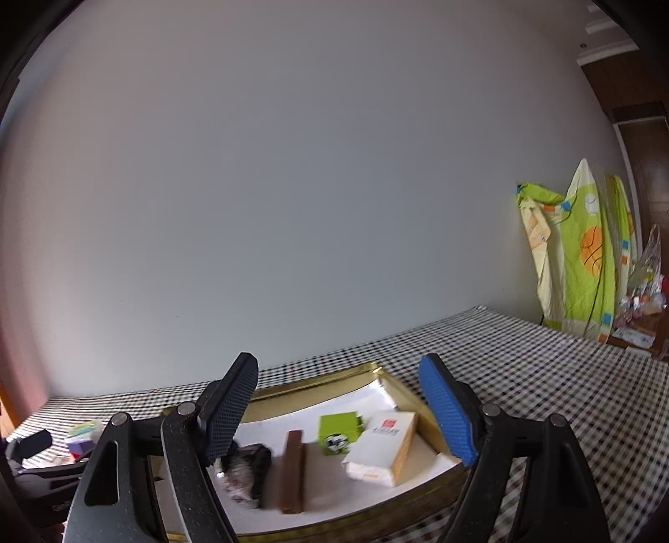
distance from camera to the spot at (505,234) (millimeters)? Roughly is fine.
562
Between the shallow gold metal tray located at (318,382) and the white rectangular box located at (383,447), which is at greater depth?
shallow gold metal tray
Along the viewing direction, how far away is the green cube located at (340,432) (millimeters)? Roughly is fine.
207
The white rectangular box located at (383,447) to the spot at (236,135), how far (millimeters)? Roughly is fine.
501
